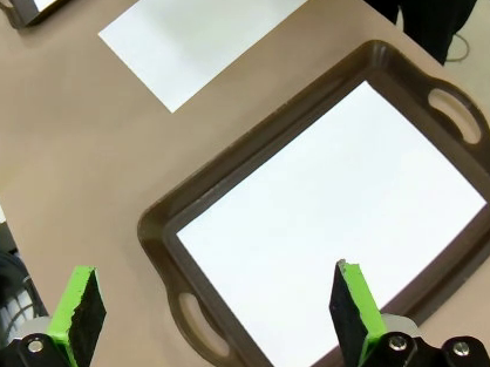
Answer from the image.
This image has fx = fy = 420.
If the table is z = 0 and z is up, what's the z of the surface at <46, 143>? 0 mm
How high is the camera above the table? 473 mm
